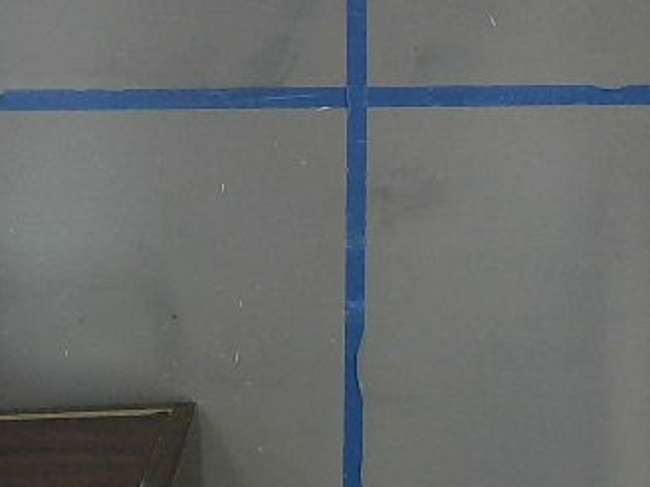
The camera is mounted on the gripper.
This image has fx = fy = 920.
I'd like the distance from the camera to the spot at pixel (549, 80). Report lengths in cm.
46.0
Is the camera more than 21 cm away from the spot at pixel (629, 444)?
Yes
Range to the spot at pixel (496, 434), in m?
0.478
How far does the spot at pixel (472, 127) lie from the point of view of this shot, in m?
0.461
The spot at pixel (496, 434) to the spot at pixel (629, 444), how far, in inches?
2.7
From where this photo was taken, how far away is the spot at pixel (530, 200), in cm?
46.6
